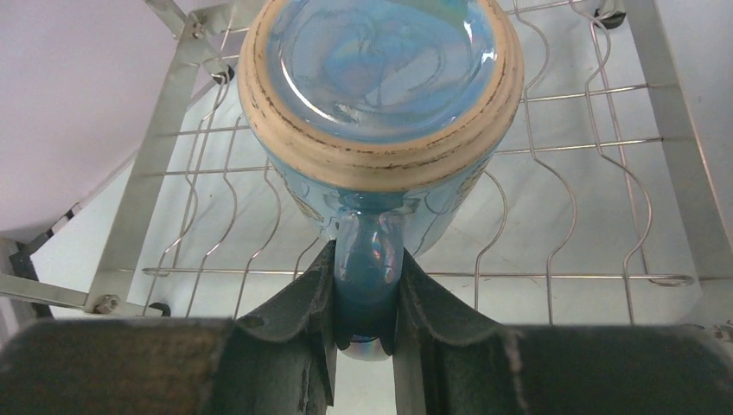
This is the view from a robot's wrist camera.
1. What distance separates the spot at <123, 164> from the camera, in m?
Close to 0.451 meters.
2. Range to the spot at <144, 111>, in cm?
The camera is 45.6 centimeters from the spot at <144, 111>.
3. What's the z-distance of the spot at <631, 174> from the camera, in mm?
That's 256 millimeters.
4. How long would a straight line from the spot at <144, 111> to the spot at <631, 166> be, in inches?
20.1 inches or so.
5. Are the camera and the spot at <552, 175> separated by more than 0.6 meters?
No
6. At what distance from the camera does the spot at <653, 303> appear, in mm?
Approximately 225 millimeters.
